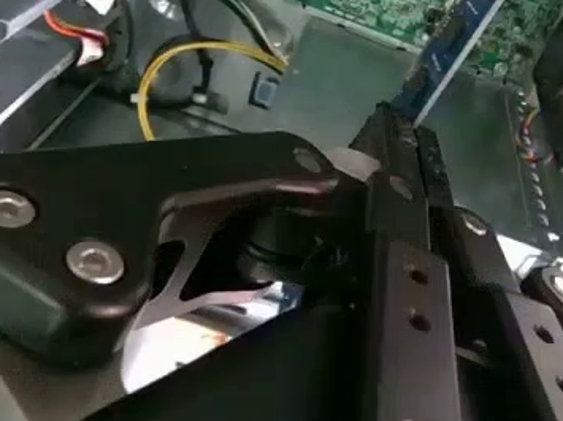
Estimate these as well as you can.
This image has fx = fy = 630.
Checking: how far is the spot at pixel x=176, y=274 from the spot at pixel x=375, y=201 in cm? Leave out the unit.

3.7

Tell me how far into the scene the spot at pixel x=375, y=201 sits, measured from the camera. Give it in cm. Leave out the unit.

11.3

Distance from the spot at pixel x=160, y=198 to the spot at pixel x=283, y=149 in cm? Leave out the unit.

3.2

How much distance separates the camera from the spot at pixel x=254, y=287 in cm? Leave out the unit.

11.3

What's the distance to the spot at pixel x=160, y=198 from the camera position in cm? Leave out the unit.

9.2

